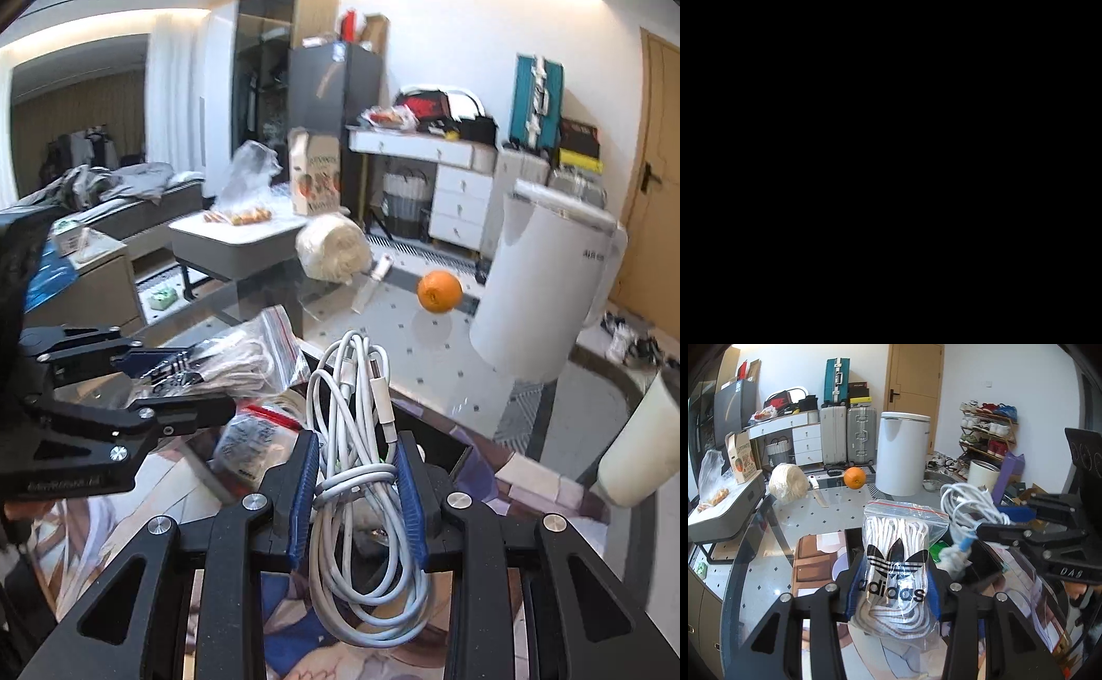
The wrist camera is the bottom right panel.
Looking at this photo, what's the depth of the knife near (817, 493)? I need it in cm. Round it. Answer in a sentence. From the lens, the knife near (817, 493) is about 41 cm away.
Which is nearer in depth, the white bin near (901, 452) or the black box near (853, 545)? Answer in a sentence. Between the white bin near (901, 452) and the black box near (853, 545), the one more in the foreground is the black box.
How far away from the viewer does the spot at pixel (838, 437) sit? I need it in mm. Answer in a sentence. The spot at pixel (838, 437) appears at a camera distance of 1575 mm.
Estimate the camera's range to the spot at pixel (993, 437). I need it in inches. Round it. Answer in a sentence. The estimated depth of the spot at pixel (993, 437) from the camera is 47 in.
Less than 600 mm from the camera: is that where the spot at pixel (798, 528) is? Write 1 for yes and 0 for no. 1
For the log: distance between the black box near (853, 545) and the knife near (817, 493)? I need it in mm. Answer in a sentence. The distance separating the black box near (853, 545) and the knife near (817, 493) is roughly 279 mm.
